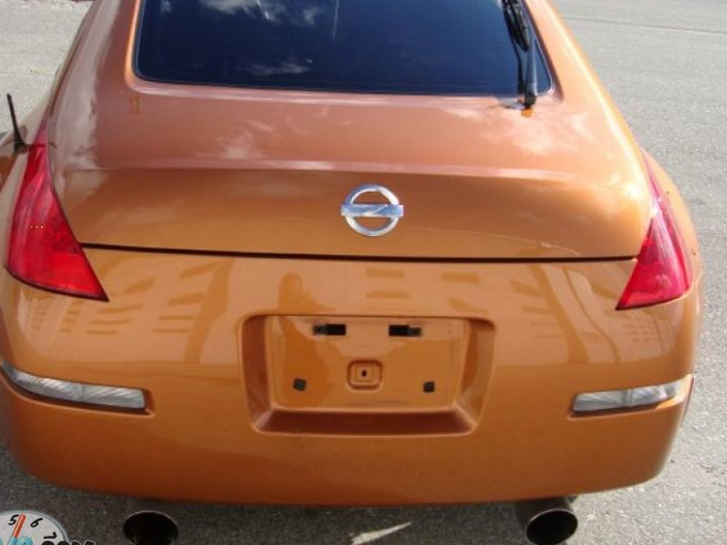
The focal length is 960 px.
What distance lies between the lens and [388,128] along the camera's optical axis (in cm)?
240

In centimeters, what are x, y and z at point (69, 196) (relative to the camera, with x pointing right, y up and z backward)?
(-68, 18, -219)

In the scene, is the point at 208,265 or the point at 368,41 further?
the point at 368,41

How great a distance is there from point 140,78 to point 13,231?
583 millimetres

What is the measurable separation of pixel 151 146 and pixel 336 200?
18.8 inches

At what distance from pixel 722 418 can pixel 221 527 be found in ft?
6.21

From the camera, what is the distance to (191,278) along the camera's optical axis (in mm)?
2133

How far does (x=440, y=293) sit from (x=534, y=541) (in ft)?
2.57

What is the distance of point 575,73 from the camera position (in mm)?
2895

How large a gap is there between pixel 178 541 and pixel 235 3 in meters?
1.62

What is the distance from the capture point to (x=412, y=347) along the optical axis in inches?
87.0

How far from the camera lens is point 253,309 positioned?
214 centimetres

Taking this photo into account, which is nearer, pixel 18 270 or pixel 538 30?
pixel 18 270

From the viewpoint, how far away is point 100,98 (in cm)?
249

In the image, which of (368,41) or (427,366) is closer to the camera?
(427,366)

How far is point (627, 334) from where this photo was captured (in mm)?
2297

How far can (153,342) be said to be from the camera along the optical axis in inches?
84.6

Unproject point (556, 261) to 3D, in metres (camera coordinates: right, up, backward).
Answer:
(0.44, 0.03, -2.23)

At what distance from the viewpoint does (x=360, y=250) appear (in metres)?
2.14

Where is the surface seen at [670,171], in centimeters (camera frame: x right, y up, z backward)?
(201, 66, -634)

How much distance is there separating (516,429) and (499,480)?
147mm
